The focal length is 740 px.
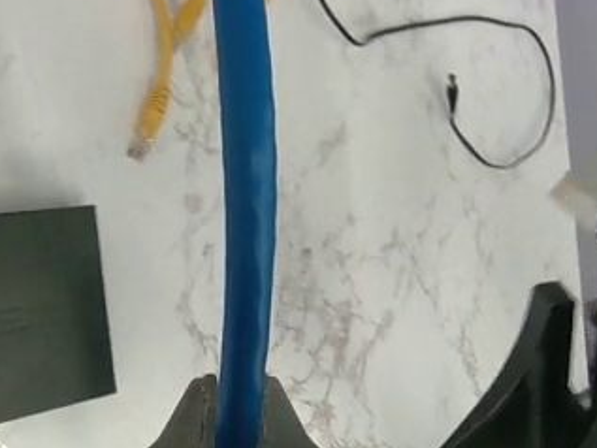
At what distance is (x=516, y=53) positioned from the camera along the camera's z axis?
0.677 meters

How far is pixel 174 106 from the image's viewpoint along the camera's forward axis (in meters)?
0.435

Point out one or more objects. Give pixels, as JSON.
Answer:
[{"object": "blue cable", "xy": [243, 134]}]

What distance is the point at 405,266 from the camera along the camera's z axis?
1.879ft

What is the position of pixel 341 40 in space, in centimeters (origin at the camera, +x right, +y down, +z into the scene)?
(2.9, -12.6, 53.0)

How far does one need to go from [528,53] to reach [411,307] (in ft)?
0.879

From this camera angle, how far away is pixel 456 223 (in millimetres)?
616

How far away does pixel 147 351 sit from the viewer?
1.372ft

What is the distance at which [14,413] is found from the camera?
0.337 metres

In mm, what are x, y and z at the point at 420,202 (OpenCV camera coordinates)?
(94, -15, 586)

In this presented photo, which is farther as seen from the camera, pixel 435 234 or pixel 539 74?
pixel 539 74

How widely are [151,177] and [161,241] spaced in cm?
3.7

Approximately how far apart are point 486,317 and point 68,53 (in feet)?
1.366

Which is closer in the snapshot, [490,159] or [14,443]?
[14,443]

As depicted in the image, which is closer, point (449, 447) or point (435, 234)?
point (449, 447)

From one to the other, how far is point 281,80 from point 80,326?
0.217m

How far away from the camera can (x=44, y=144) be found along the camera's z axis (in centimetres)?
38.1

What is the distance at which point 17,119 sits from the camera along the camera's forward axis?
1.221ft
